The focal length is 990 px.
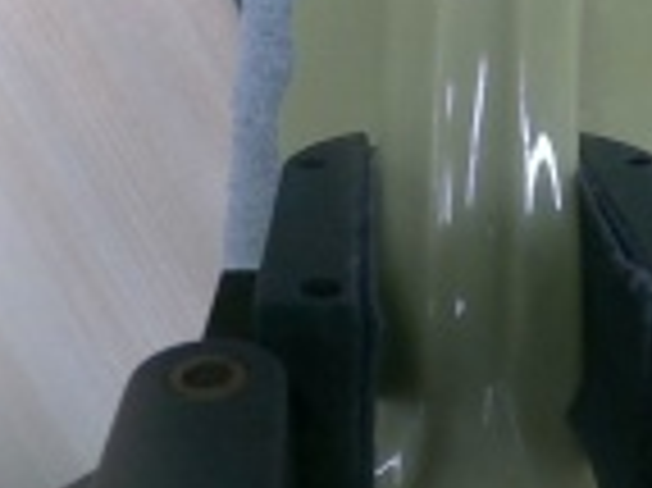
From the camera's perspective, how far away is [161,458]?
65 mm

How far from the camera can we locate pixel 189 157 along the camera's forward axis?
0.794ft

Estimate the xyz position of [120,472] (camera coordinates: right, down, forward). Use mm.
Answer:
(-13, 14, 64)

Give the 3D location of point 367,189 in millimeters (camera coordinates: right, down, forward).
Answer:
(4, -5, 94)

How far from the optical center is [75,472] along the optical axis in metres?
0.258

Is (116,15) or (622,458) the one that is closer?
(622,458)

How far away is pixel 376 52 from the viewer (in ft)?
0.353

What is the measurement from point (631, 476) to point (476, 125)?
0.034 metres

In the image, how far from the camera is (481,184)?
0.092 meters

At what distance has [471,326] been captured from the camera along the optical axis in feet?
0.302

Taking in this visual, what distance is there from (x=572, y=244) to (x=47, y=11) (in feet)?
0.602

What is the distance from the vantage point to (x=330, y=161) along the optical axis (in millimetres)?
98

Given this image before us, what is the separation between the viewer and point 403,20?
9.6cm

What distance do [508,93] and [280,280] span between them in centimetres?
3.0

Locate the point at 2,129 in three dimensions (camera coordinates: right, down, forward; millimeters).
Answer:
(-79, -28, 246)

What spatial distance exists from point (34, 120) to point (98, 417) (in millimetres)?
75

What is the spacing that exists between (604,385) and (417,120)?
0.030 meters

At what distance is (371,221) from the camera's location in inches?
3.52

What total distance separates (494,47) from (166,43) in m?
0.159
